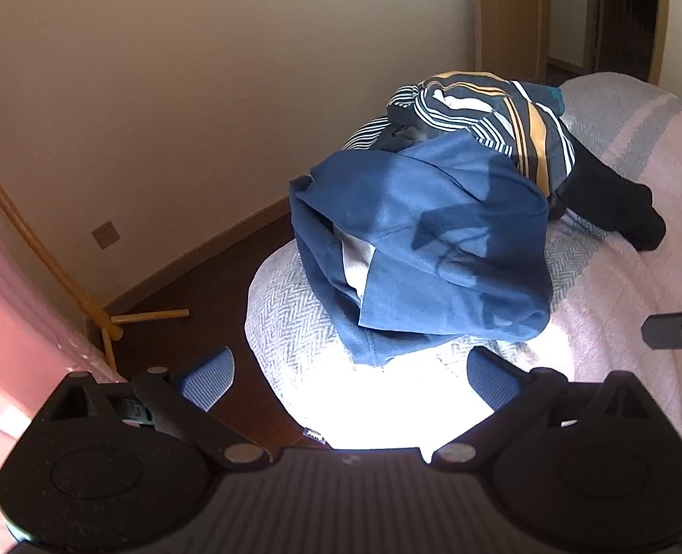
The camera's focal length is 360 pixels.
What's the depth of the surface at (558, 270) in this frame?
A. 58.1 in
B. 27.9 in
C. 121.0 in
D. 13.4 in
D
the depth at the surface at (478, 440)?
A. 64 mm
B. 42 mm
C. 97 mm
A
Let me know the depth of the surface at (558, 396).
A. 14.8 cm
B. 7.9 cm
B
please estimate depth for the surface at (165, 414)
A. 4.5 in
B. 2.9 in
B
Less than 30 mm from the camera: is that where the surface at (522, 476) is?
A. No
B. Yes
A
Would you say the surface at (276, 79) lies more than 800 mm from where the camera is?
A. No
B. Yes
B
